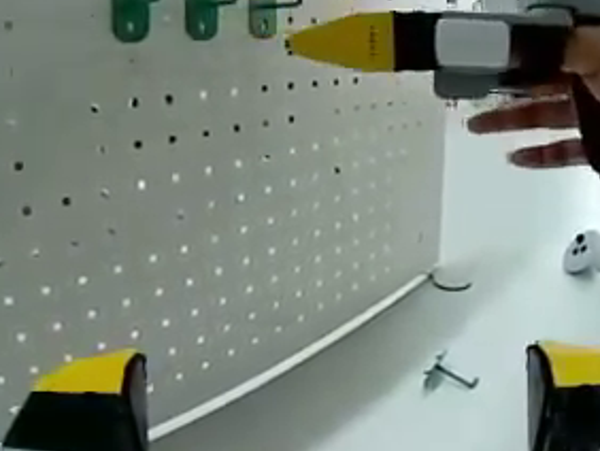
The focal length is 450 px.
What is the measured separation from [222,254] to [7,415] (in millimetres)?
205

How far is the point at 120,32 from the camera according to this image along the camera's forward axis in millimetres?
233

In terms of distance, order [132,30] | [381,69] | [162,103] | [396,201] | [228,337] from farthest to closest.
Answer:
[396,201] > [228,337] > [162,103] > [132,30] > [381,69]

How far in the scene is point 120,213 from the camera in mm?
269

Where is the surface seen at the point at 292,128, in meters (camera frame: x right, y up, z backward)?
(-0.006, 0.075, -0.347)

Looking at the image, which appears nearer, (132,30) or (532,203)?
(132,30)

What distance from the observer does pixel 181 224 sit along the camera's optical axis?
30.2 centimetres

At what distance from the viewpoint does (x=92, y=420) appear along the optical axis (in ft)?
0.260

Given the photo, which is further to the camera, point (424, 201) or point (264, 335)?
point (424, 201)

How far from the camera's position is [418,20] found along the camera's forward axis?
0.566 feet

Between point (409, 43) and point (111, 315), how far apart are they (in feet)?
0.809

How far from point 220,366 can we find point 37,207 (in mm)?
199

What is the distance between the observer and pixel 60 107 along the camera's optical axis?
0.224m

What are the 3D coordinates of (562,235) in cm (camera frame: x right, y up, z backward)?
(41.8, -3.0, -63.8)

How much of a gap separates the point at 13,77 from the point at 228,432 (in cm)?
29.7

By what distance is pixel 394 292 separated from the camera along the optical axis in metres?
0.522

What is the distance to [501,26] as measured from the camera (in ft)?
0.534

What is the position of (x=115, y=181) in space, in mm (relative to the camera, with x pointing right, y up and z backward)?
(-114, 23, -262)

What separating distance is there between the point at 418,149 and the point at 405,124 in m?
0.041

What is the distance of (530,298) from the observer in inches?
19.15

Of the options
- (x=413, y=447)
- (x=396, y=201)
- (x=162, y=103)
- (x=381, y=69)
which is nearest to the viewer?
(x=381, y=69)

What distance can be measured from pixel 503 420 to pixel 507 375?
61 mm

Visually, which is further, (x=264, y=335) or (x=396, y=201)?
(x=396, y=201)
